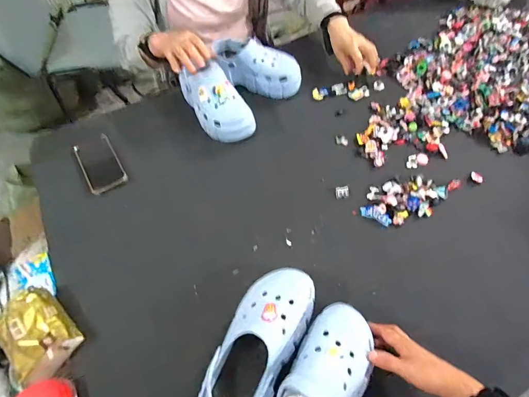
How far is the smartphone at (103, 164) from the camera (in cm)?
77.8
